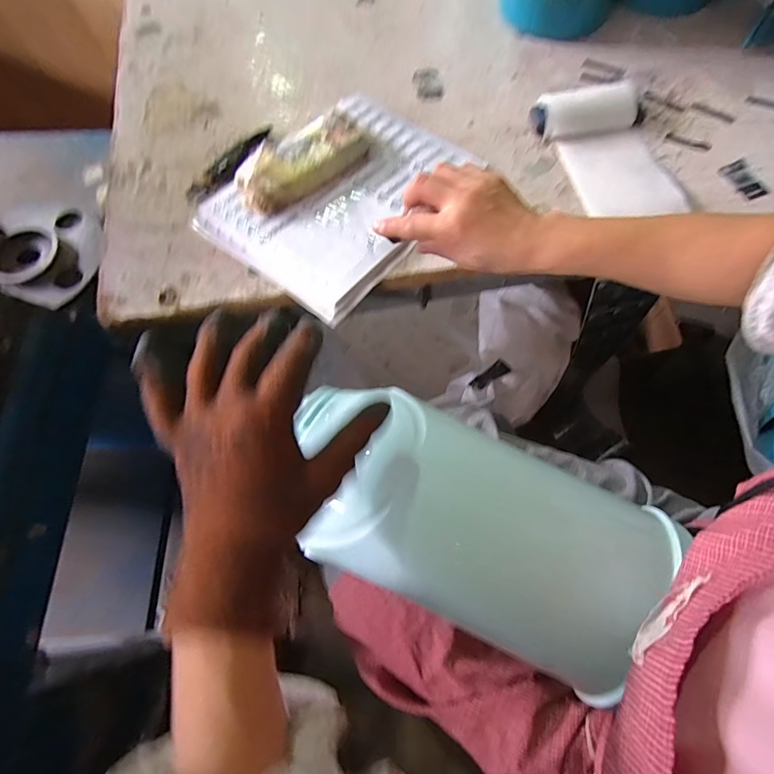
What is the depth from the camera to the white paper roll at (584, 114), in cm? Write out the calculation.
Edges: (529, 122), (639, 102)
Actual span across the line of sight ≈ 13.1 cm
Span in the image = √((639 − 529)² + (122 − 102)²) = 112 px
Focal length ≈ 420 px
Depth = focal length × actual span / span in the image = 420 × 13.1 / 112 = 49.1 cm
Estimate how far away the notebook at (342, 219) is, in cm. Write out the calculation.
Edges: (393, 114), (263, 277)
Actual span across the line of sight ≈ 22.8 cm
Span in the image = √((393 − 263)² + (277 − 114)²) = 208 px
Depth = focal length × actual span / span in the image = 420 × 22.8 / 208 = 46.0 cm
